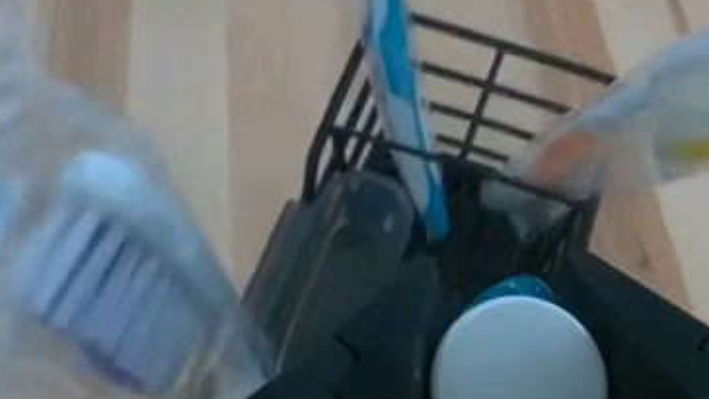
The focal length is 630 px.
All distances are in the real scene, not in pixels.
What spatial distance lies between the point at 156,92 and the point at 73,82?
38 millimetres

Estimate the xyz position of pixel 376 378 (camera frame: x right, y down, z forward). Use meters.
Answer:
(0.002, 0.018, 0.065)

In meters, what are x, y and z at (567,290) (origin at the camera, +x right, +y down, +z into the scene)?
(0.032, 0.014, 0.093)

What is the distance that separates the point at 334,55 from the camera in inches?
11.50

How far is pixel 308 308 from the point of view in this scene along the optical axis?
15.7 cm

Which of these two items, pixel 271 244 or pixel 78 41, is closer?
pixel 271 244

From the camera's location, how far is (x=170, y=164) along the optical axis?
278 mm

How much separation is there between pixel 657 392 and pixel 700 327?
1.3 cm

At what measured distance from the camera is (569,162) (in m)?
0.138

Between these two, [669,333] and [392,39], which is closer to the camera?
[669,333]

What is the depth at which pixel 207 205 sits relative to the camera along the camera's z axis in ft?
0.883

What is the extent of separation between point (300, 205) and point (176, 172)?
128 mm

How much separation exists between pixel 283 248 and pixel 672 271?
0.168 meters

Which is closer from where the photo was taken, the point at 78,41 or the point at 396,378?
the point at 396,378

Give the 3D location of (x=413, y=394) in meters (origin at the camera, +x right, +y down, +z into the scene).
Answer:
(0.007, 0.021, 0.068)

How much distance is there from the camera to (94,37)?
12.02 inches

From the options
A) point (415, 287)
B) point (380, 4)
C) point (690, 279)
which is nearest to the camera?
point (415, 287)

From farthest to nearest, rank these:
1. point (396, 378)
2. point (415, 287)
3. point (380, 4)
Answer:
point (380, 4) > point (415, 287) > point (396, 378)

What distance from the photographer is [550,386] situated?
0.079 metres

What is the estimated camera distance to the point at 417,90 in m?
0.171

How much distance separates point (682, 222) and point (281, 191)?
169mm

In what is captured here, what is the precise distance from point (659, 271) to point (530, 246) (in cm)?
6.2

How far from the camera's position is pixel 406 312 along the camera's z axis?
8.1 cm
